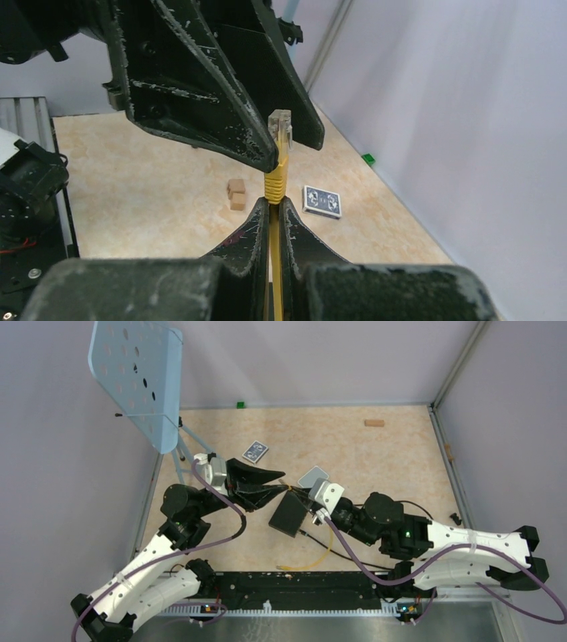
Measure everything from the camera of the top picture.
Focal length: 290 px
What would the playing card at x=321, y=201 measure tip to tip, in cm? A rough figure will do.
It's 9 cm long.
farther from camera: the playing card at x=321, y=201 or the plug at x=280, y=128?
That's the playing card.
